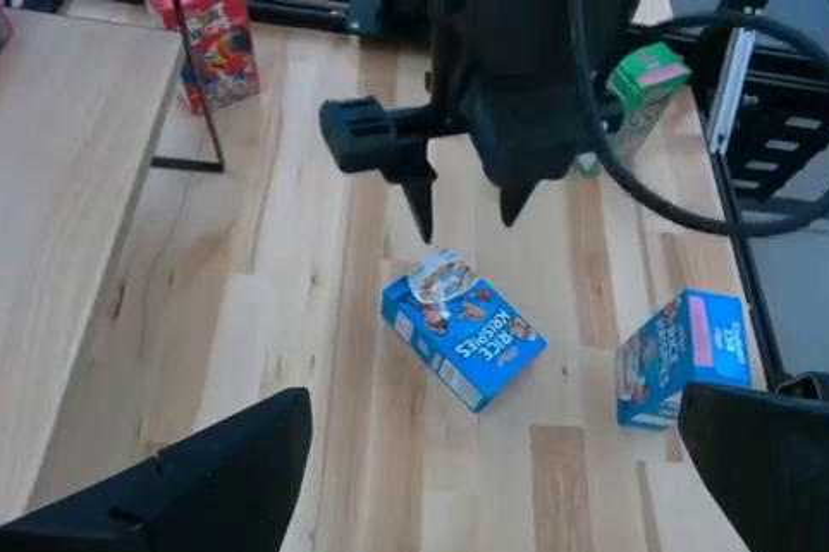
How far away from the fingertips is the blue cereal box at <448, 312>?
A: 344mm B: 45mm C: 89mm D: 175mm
A
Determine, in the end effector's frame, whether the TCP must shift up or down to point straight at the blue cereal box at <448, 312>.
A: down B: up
A
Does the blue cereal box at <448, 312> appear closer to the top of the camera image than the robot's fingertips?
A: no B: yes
B
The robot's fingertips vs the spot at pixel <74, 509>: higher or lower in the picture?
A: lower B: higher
B
